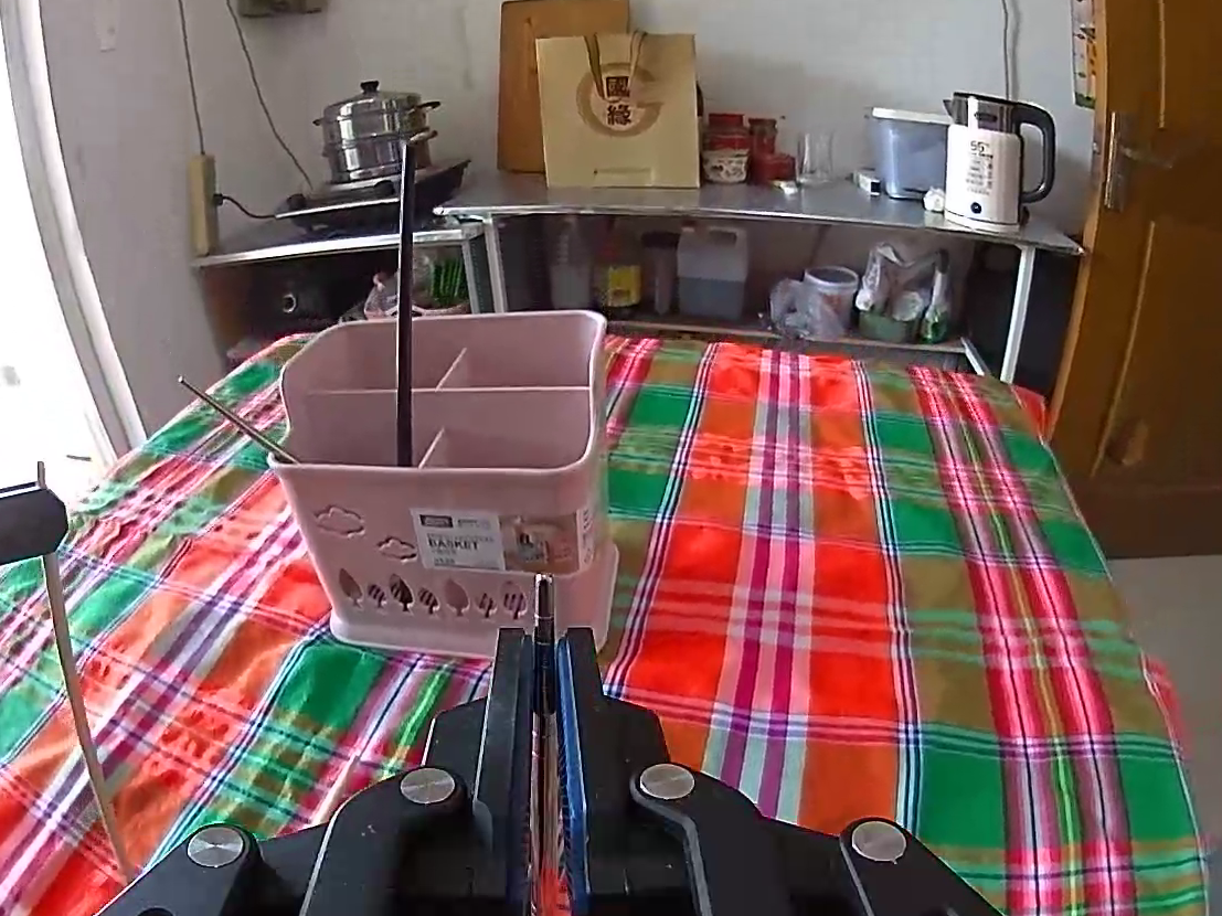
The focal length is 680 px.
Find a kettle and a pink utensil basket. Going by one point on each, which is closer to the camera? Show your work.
Kettle: pixel (985, 149), depth: about 84.7 cm
Pink utensil basket: pixel (427, 553), depth: about 30.1 cm
Comparison: 30.1 < 84.7
Answer: pink utensil basket
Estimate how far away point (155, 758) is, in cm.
28.0
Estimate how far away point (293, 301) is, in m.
1.54
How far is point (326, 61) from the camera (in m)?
1.51
